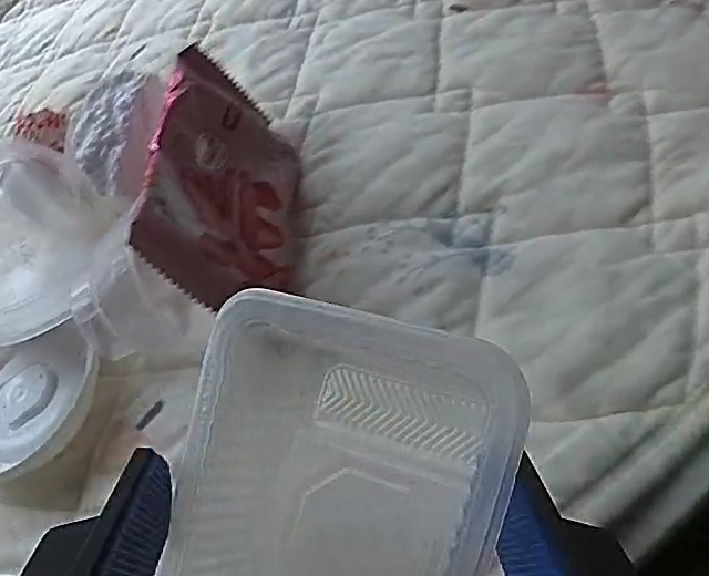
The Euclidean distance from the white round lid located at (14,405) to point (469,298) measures 8.1 inches.
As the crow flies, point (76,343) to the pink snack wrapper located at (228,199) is 3.7 inches.
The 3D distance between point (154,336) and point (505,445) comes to 8.3 inches.
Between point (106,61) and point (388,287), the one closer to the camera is point (388,287).
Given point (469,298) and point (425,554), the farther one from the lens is point (469,298).
